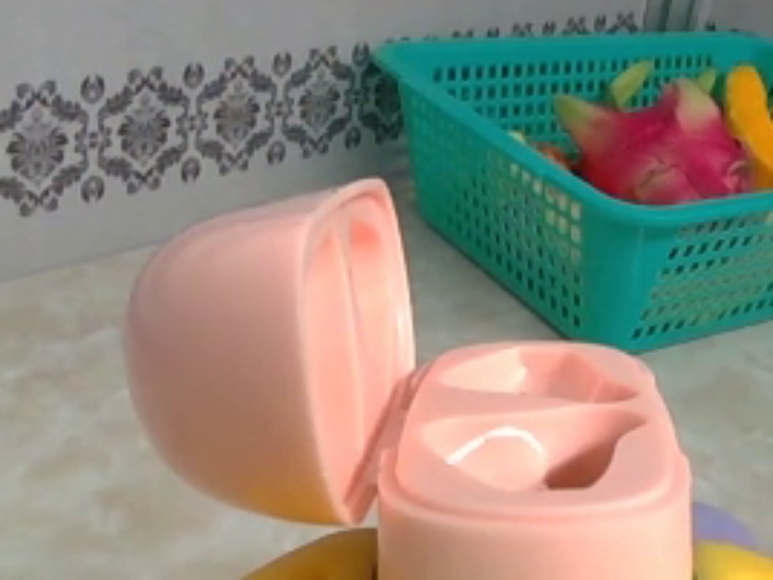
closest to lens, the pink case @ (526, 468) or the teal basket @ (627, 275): pink case
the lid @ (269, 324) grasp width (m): 0.023
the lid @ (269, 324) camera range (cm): 8.0
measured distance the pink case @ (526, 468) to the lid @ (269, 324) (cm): 2.1
